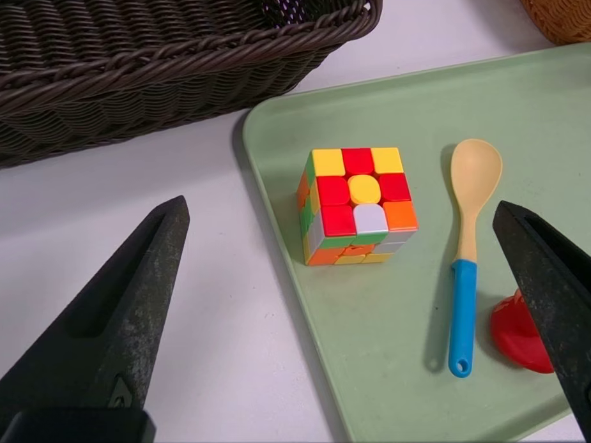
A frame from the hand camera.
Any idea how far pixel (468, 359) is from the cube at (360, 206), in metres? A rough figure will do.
I get 0.11 m.
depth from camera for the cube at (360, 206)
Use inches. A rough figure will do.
Looks like 9 in.
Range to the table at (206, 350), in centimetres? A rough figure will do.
24 cm.
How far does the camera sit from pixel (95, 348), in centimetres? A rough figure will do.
The depth is 7 cm.
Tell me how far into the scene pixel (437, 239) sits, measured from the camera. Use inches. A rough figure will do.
Roughly 12 in from the viewpoint.
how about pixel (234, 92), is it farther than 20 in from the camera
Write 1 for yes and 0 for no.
0
